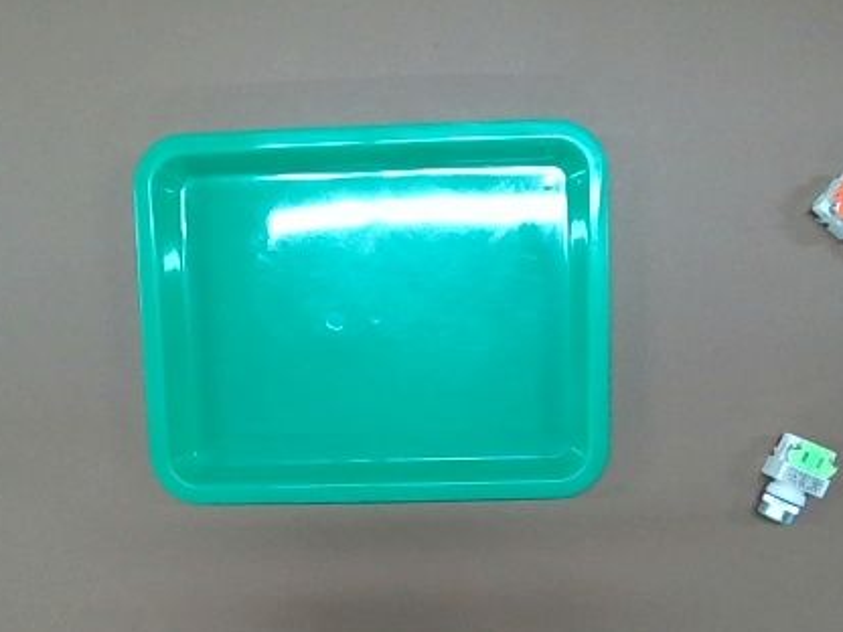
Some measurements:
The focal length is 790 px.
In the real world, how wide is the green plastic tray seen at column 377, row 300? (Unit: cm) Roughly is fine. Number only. 33
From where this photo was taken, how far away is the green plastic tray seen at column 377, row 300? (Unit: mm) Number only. 578
